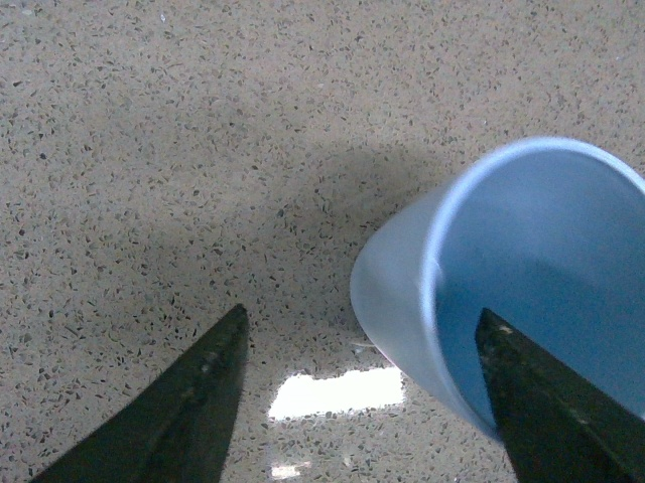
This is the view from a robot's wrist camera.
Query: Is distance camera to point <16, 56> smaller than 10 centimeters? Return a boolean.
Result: False
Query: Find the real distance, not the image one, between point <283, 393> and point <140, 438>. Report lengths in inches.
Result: 4.9 inches.
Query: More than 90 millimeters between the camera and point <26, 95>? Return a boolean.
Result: True
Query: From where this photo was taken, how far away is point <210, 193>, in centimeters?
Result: 18.2 centimeters.
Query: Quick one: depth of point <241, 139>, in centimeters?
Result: 18.9 centimeters.
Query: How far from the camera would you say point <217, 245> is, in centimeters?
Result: 18.0 centimeters.
